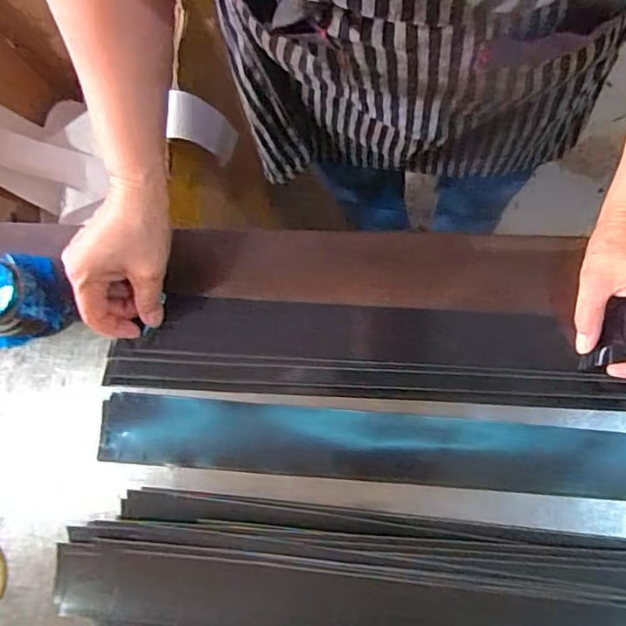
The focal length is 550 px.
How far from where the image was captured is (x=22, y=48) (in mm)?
1097

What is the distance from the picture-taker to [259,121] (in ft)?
2.19

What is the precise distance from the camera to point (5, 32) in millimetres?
1069

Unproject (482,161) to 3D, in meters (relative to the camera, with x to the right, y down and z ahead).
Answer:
(0.233, -0.206, 0.718)

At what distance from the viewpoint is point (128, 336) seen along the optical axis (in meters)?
0.47

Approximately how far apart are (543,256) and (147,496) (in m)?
0.38

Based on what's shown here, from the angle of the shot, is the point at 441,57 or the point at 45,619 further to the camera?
the point at 45,619

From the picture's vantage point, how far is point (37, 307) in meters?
0.46

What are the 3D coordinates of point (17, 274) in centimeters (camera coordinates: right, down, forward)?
(-22.6, -3.0, 45.5)

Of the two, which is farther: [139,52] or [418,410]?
[418,410]

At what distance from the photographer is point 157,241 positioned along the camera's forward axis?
0.42m

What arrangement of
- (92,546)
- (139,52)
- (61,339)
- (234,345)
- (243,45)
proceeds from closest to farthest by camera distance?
(139,52) → (92,546) → (61,339) → (243,45) → (234,345)

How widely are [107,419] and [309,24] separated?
34.3 centimetres

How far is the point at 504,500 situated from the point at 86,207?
98.3cm

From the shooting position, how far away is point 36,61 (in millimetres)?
1138

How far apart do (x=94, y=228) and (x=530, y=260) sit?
13.51 inches

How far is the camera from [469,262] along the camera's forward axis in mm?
456

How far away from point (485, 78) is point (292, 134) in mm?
325

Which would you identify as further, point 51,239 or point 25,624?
point 51,239

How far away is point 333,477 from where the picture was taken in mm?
463

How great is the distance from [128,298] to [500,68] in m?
0.35

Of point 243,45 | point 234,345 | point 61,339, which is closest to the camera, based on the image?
point 61,339

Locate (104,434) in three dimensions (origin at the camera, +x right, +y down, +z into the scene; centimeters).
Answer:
(-16.4, 9.8, 46.4)
